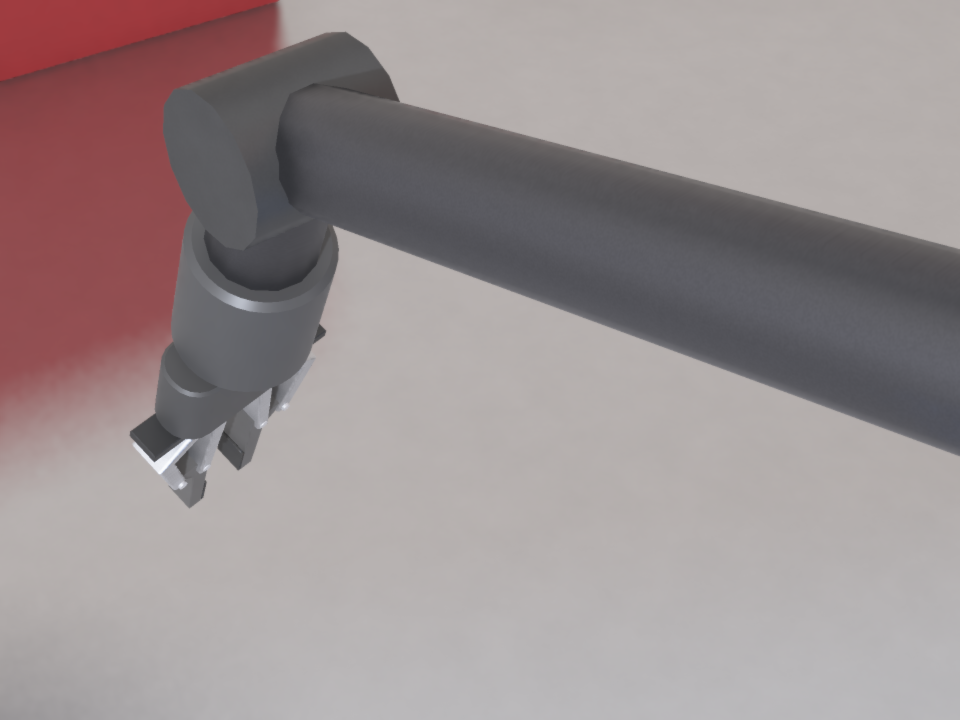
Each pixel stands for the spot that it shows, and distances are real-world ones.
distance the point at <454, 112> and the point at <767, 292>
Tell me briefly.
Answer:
Roughly 223.5 cm in a straight line.
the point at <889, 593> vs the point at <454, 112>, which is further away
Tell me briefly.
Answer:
The point at <454, 112> is the more distant one.
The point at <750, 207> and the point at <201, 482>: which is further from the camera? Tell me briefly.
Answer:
the point at <201, 482>
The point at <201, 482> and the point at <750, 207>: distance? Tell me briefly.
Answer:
The distance is about 45.3 cm.
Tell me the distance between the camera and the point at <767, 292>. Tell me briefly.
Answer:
Its depth is about 39.0 cm.
